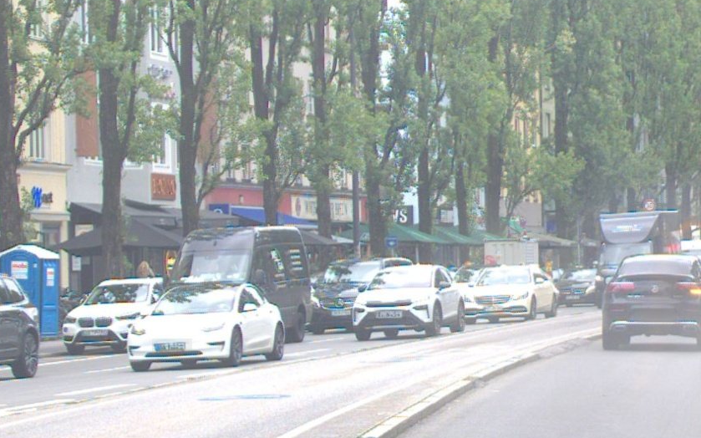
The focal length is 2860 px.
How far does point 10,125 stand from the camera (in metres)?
68.7

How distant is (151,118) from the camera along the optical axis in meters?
79.1

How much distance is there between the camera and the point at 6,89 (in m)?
71.5

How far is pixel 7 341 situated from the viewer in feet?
147

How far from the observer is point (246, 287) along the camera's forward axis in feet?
166

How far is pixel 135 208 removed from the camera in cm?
7761

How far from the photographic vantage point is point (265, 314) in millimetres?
48963

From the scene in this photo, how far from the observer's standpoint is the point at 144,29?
260ft
